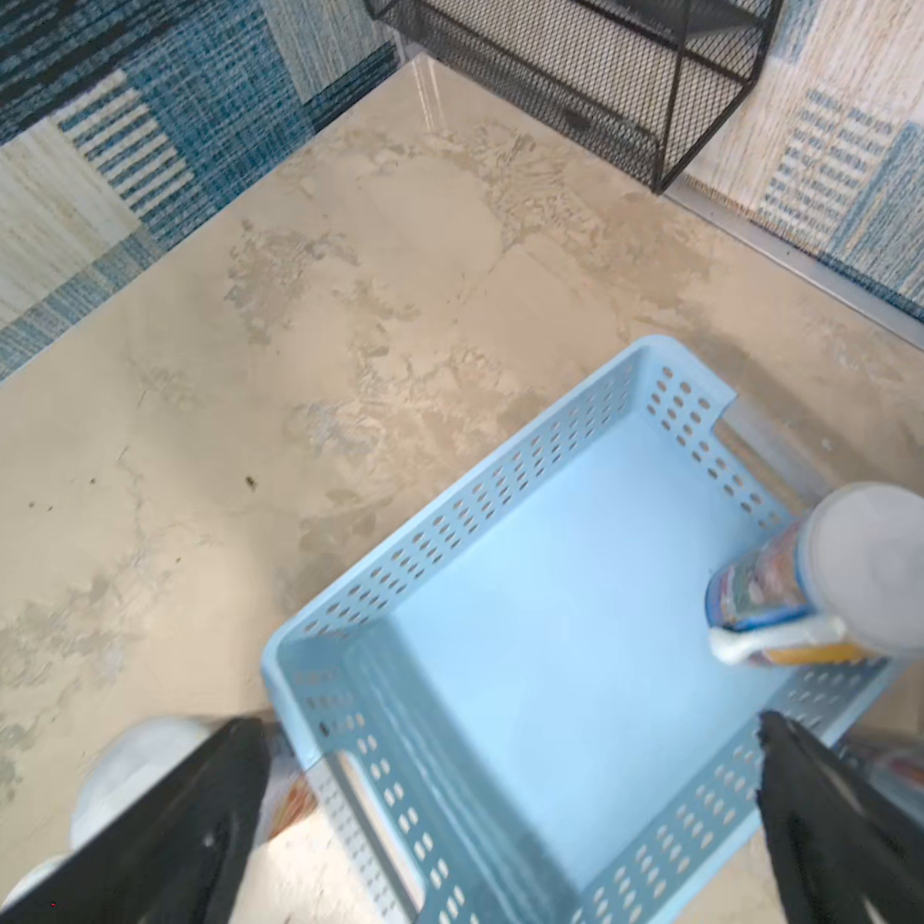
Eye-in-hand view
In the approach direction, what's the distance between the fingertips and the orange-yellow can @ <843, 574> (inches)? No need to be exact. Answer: 4 inches
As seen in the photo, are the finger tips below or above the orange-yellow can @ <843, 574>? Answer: below
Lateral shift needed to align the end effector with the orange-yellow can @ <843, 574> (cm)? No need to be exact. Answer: 13 centimeters right
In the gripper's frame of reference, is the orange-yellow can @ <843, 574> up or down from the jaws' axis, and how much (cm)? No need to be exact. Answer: 5 centimeters down
